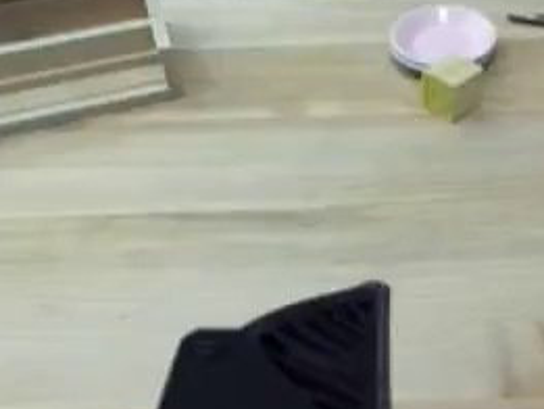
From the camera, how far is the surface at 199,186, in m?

0.501 meters

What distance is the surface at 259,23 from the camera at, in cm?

63.9 centimeters

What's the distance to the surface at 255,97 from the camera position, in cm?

56.6 centimeters

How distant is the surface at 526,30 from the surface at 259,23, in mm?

217 millimeters

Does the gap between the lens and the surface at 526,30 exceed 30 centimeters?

yes

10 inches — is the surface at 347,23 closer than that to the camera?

no

